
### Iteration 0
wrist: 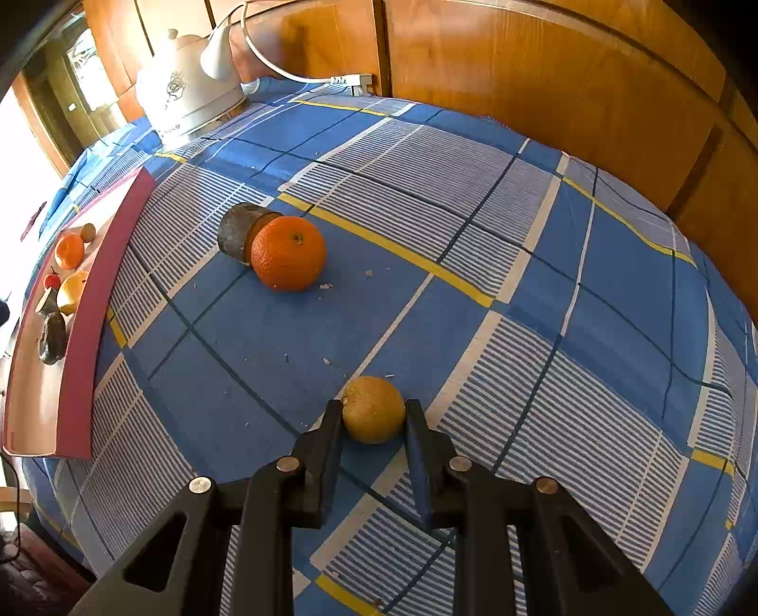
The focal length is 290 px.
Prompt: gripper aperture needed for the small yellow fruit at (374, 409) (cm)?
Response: 2.3 centimeters.

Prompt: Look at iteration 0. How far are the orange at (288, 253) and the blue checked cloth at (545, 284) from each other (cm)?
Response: 13.8 centimeters.


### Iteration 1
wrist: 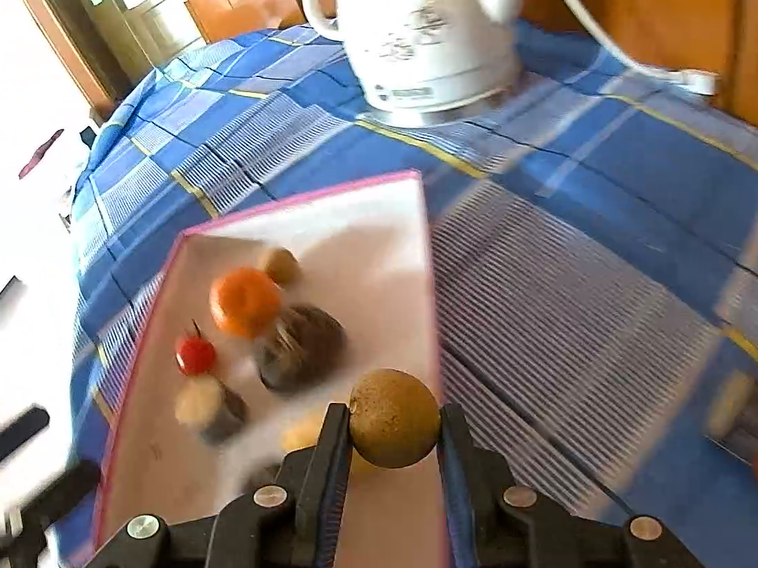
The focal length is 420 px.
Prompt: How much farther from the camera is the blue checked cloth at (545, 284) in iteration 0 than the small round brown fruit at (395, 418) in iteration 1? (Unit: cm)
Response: 4.1 centimeters.

